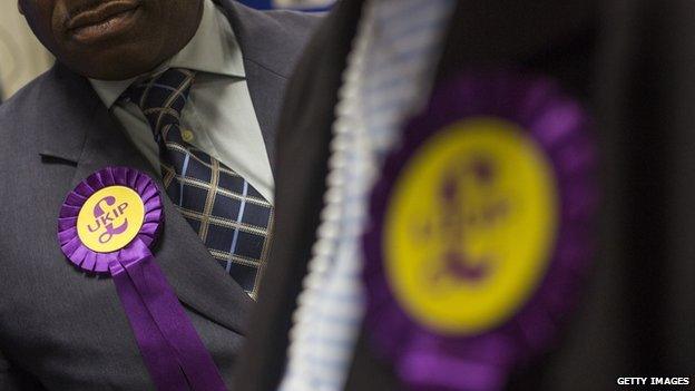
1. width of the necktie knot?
39 millimeters
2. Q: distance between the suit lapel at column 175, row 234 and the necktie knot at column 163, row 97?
107 millimeters
